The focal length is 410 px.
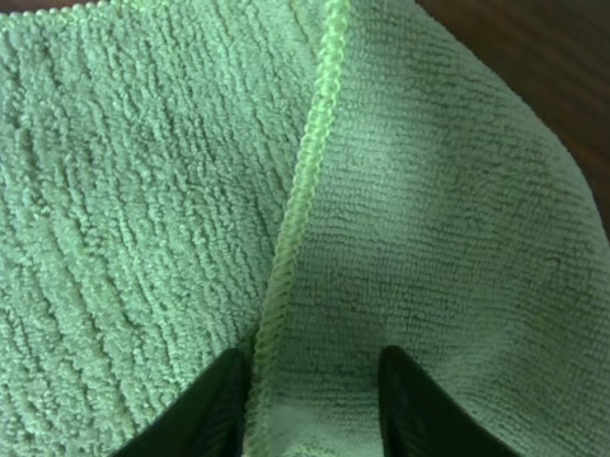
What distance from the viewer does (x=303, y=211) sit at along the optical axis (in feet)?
0.327

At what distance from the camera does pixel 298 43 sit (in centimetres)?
10.1

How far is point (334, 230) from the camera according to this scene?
0.327ft

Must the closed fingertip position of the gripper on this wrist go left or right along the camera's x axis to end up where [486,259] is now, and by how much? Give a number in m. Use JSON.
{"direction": "right", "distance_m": 0.045}

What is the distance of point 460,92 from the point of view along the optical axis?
100 millimetres

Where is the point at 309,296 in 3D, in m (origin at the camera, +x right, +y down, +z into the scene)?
(0.001, 0.016, 0.099)

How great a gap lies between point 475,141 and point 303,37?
5.0 cm

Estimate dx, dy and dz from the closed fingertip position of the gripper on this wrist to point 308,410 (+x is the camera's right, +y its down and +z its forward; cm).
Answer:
(0.0, 0.9, 0.4)

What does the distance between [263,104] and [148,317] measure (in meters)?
0.060

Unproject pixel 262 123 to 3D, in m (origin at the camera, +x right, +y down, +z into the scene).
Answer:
(-0.010, -0.026, 0.102)

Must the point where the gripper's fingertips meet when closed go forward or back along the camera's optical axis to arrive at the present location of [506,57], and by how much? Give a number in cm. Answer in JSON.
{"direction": "forward", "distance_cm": 2.1}

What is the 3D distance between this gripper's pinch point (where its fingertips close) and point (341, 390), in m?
0.011

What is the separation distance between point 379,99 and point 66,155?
7.5 centimetres

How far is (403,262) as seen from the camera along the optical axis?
10.2cm

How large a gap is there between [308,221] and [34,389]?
0.078 m

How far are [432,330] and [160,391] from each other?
0.229 feet

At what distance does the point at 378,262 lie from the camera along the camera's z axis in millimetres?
102

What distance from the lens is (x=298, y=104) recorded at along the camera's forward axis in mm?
102

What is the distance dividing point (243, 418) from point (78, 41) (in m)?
0.097

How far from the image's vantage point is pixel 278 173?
102 mm

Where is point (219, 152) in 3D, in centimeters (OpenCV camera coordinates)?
(-2.1, -1.9, 10.2)

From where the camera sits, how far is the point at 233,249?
0.102m
